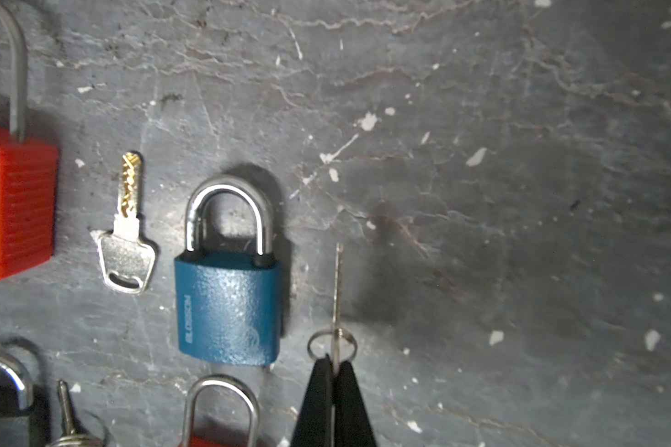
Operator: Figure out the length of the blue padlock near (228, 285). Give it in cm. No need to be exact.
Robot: Looks like 6 centimetres.
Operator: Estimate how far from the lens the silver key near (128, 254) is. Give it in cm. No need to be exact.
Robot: Roughly 12 centimetres.
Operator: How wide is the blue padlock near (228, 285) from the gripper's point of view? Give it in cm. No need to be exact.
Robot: Around 4 centimetres across.
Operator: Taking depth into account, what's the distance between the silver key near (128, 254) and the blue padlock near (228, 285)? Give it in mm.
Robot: I'd say 48 millimetres.
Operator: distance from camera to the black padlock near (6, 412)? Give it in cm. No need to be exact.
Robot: 13 centimetres or so.
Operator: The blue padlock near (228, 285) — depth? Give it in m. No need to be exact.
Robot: 0.11 metres or so.
